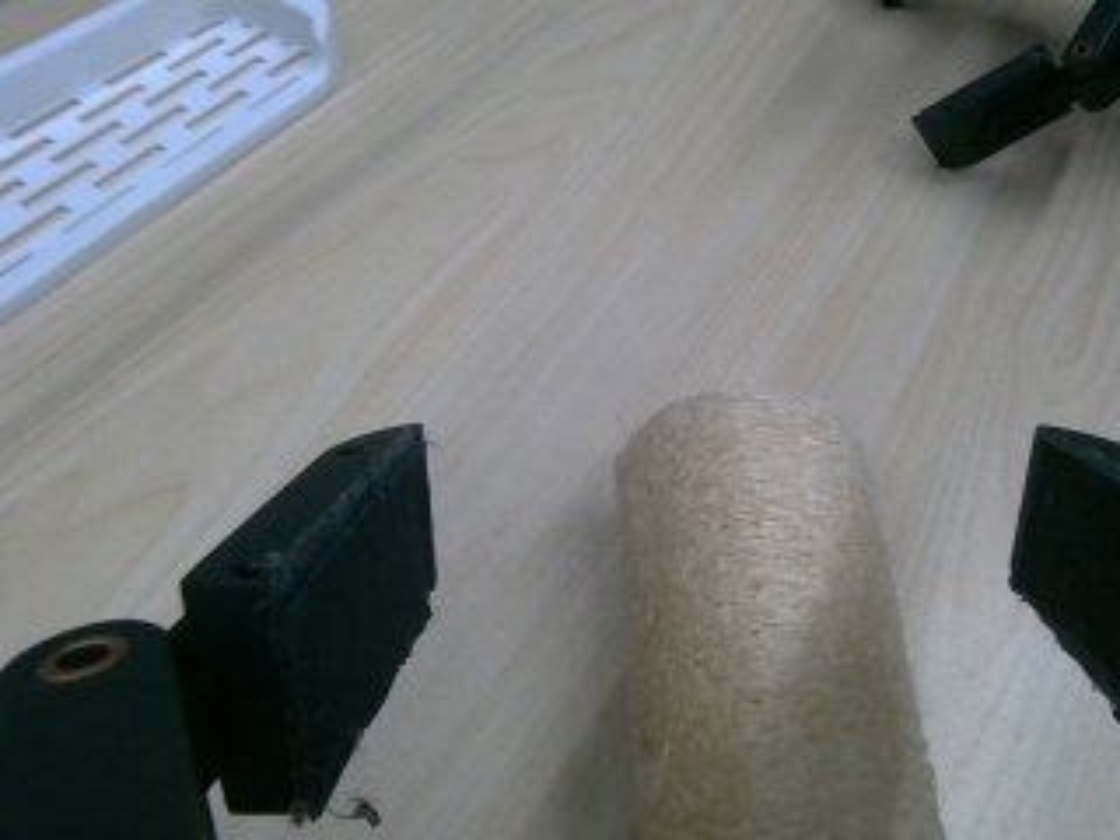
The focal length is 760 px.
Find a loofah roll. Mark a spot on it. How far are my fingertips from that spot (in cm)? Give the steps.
Where the fingertips would meet: at (723, 470), depth ≈ 11.4 cm
Loofah roll: at (775, 698), depth ≈ 10.9 cm
Ahead = object depth - fingertip depth = 10.9 - 11.4 = -0.5 cm
Right of the fingertips ≈ 0.7 cm
Down from the fingertips ≈ 3.2 cm
Straight-line distance = √(ahead² + right² + down²) = √((-0.5)² + 0.7² + 3.2²) = 3.3 cm
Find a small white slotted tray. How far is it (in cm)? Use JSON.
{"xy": [71, 138], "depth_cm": 22.3}
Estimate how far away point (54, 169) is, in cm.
21.6
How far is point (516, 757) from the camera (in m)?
0.146
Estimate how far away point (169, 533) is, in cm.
16.4
